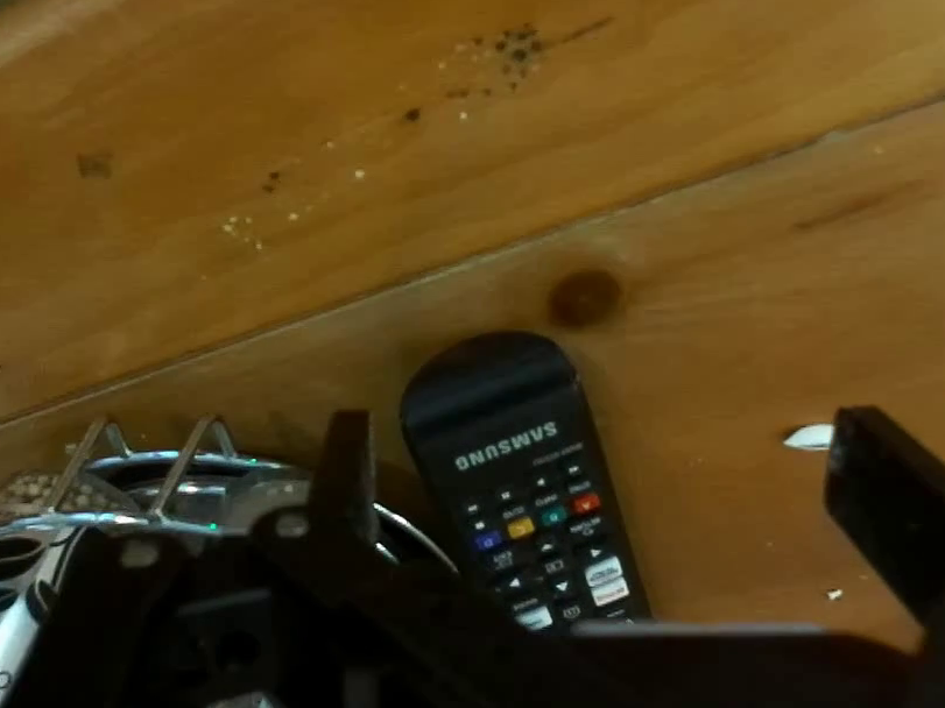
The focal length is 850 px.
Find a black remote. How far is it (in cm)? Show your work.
Position in the image: (524, 472)
Edges: (439, 513), (606, 464)
Size in the image = √((606 - 439)² + (513 - 464)²) = 174 px
Real size ≈ 4.4 cm
Depth = focal length · real size / size in the image = 850 · 4.4 / 174 = 21.5 cm
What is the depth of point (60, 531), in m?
0.218
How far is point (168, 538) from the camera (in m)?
0.111
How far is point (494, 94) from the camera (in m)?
0.171
